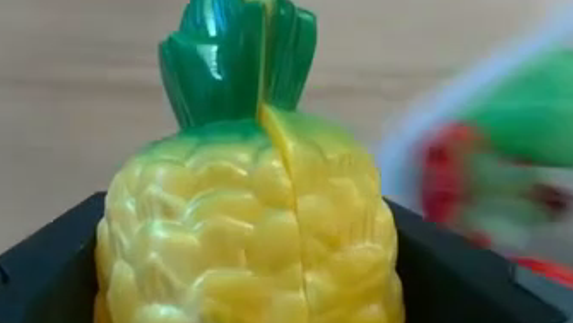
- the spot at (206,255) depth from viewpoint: 7.1 cm
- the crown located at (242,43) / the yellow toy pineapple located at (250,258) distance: 3.5 cm
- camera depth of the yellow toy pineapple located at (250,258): 7.2 cm
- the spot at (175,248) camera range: 7.1 cm
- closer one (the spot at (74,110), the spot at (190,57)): the spot at (190,57)
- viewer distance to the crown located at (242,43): 8.8 cm
